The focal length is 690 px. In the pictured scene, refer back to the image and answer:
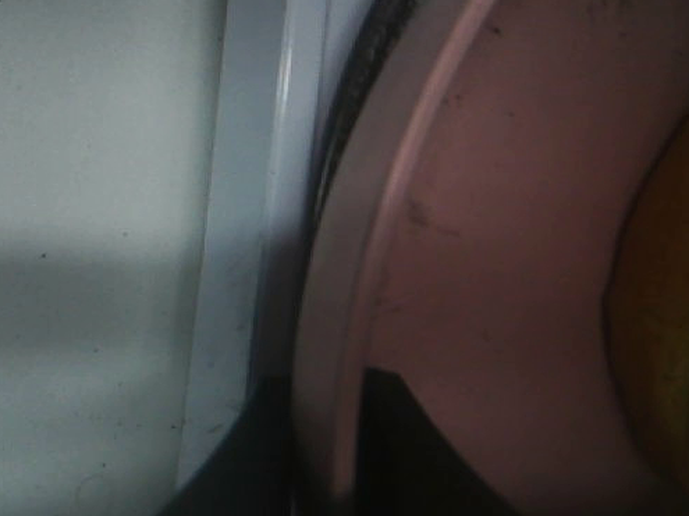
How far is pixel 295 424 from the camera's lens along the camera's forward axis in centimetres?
10.0

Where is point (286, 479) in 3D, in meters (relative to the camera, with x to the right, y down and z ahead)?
(-0.008, 0.029, 0.093)

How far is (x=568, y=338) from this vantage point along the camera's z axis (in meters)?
0.16

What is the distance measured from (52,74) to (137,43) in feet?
0.07

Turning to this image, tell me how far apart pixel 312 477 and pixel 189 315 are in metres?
0.09

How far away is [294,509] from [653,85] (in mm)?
116

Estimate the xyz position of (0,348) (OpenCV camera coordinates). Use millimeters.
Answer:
(-74, 19, 148)

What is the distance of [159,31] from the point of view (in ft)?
0.52

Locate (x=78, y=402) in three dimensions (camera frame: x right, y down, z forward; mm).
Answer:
(-61, 33, 159)

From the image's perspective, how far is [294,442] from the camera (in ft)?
0.32

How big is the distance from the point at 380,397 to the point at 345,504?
1.9 centimetres

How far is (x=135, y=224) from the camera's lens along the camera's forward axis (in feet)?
0.53

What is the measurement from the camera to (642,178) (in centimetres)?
16.1

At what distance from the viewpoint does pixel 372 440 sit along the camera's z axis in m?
0.10

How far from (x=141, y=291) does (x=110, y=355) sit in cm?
1.6

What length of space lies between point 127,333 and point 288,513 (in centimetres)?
8.1

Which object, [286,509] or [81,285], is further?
[81,285]

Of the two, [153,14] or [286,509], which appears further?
[153,14]

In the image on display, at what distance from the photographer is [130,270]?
162 millimetres

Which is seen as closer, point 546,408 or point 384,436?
point 384,436

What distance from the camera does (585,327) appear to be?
16.0cm
